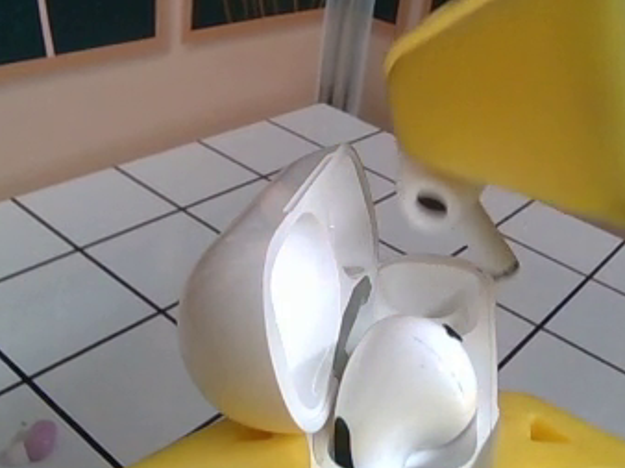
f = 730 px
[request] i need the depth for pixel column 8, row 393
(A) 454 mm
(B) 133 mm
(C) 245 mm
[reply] A
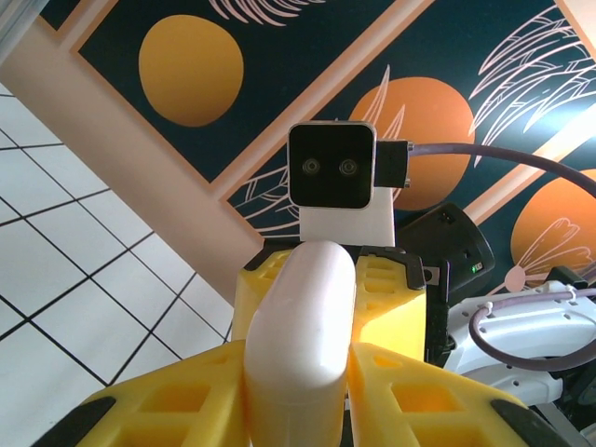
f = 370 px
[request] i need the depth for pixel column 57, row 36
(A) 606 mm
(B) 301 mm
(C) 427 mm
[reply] A
